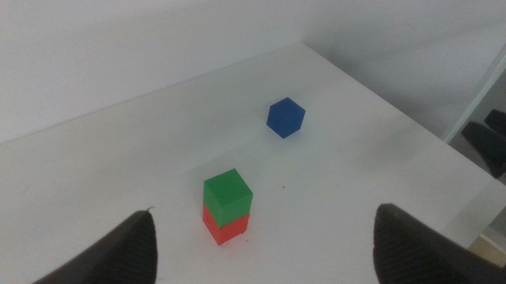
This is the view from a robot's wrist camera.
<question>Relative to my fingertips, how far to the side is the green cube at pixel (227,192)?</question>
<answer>Looks like 3.8 cm left.</answer>
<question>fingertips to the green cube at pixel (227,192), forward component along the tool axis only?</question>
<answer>31.5 cm.</answer>
